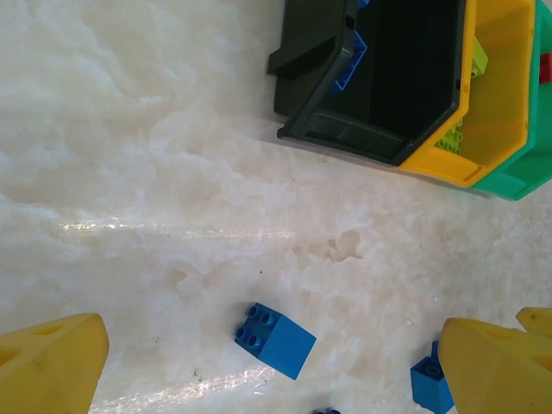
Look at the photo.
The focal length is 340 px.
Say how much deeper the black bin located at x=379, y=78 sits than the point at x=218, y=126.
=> 7.0 cm.
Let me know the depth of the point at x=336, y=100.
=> 28.3 cm.
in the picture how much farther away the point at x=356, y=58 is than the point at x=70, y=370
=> 17.9 cm.
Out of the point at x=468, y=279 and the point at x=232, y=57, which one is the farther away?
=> The point at x=468, y=279.
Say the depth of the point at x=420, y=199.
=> 35.7 cm.
